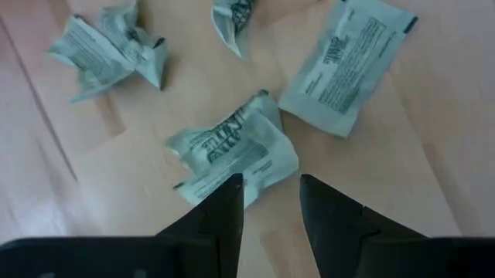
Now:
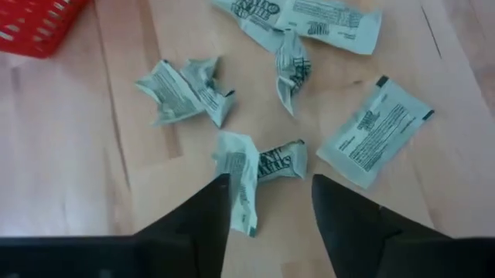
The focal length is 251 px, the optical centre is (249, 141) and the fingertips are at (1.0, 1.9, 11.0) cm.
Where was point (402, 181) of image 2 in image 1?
[387, 118]
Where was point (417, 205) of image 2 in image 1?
[409, 141]
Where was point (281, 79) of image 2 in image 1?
[217, 10]
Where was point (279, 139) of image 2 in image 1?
[237, 95]
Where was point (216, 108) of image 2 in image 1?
[147, 65]
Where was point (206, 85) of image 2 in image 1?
[127, 37]
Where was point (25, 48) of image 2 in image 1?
out of view
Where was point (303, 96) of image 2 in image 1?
[255, 30]
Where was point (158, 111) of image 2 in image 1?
[80, 82]
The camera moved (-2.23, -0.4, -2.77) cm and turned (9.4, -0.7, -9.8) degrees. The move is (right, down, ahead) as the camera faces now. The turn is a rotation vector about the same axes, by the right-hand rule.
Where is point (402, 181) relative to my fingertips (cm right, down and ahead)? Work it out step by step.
In image 1: (387, 118)
Lens distortion: small
With the camera's turn undone = (387, 118) rotated by (-9.4, 0.7, 9.8) degrees = (390, 183)
Disparity in x = 390 - 402 = -12 px
Pixels from centre = 390 - 249 = 141 px
Depth = (focal length * move right - pixels from centre * move ahead) / disparity = (251 * (-2.23) - 141 * (-2.77)) / (-12) = (-559.73 - (-390.57)) / (-12) = -169.16 / (-12) = 14.1 cm
Right of the camera = (x - centre x) * depth / focal length = (402 - 249) * 14.1 / 251 = 8.6 cm
Down from the camera = (y - centre y) * depth / focal length = (181 - 141) * 14.1 / 251 = 2.2 cm
From the fingertips = (right, down, depth) - fingertips = (8.6, 2.2, 14.1) - (1.0, 1.9, 11.0) = (7.6, 0.3, 3.1) cm
Would closing now pinch that exact spot? no
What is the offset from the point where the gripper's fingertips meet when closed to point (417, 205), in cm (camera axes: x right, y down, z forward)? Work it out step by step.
In image 1: (409, 141)
Lens distortion: small
With the camera's turn undone = (409, 141) rotated by (-9.4, 0.7, 9.8) degrees = (411, 211)
Disparity in x = 411 - 417 = -6 px, too small to triangulate
Depth by eye ~ 13.5 cm
Right of the camera = (x - centre x) * depth / focal length = (417 - 249) * 13.5 / 251 = 9.0 cm
Down from the camera = (y - centre y) * depth / focal length = (205 - 141) * 13.5 / 251 = 3.4 cm
From the fingertips = (right, down, depth) - fingertips = (9.0, 3.4, 13.5) - (1.0, 1.9, 11.0) = (8.0, 1.5, 2.5) cm
Would closing now pinch that exact spot? no
